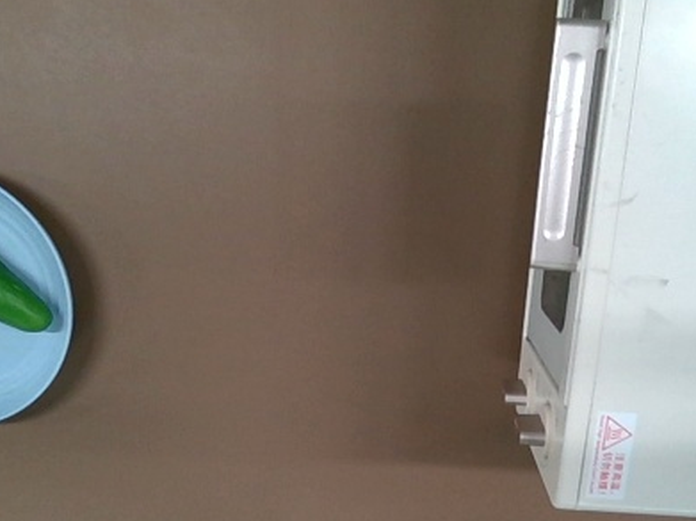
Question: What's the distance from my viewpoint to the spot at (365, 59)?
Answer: 21.9 in

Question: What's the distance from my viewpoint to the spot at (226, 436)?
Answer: 24.2 in

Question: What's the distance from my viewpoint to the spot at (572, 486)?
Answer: 15.2 in

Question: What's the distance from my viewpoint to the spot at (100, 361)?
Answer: 24.1 in

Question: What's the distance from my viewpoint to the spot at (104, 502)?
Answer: 25.0 in

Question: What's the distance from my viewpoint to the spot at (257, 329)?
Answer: 23.5 in

